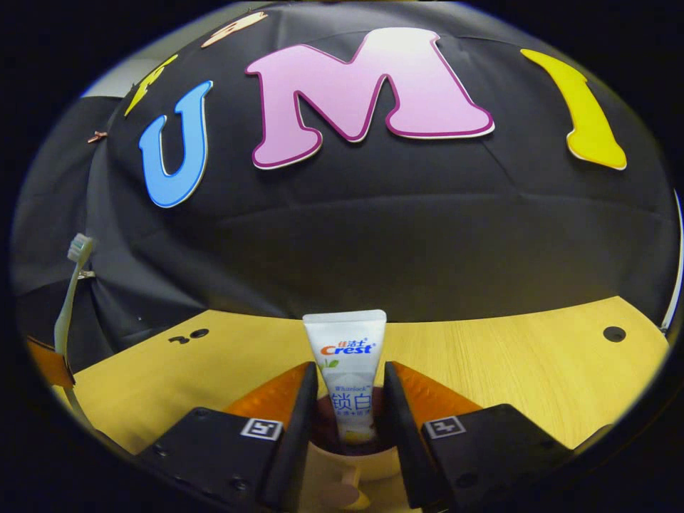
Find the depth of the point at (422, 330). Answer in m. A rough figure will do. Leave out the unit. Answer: 0.37
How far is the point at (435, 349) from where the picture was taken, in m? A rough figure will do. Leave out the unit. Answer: 0.31
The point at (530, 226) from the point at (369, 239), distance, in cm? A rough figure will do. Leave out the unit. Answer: 26
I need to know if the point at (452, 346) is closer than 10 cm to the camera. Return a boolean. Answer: False
